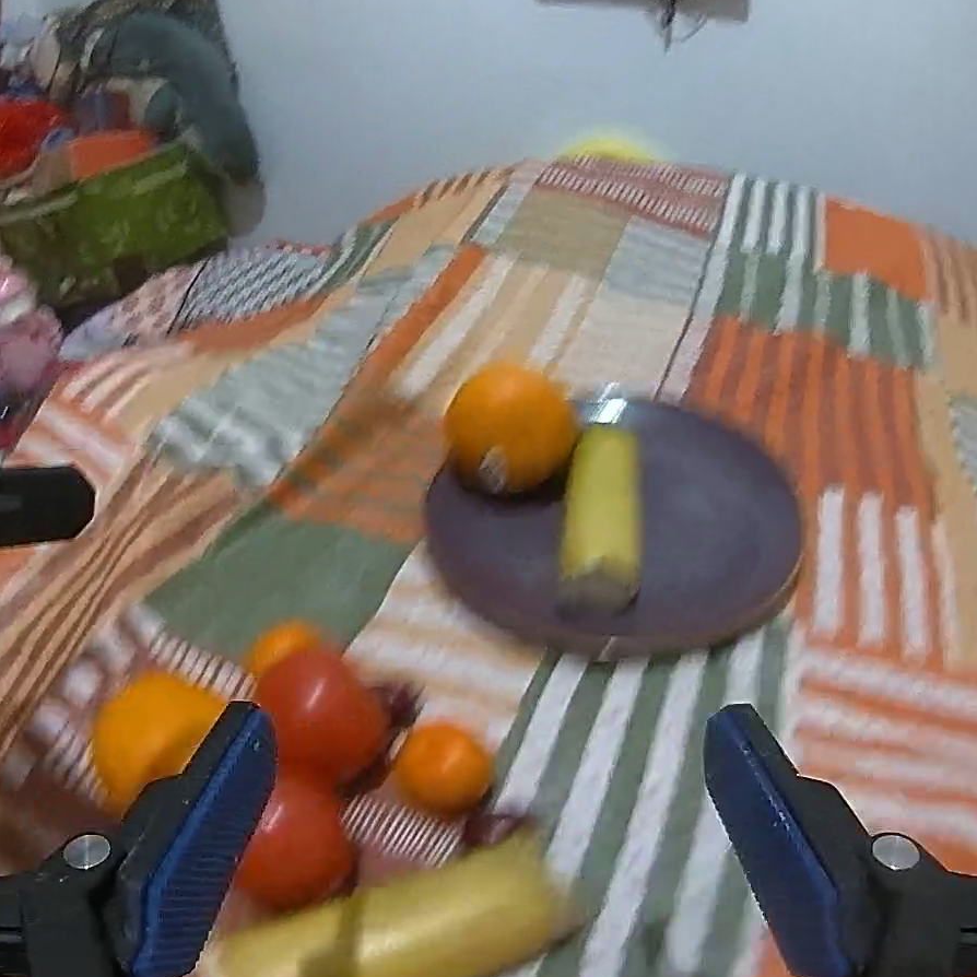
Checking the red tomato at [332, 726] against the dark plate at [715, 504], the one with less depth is the red tomato.
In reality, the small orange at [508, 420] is 6.5 cm wide.
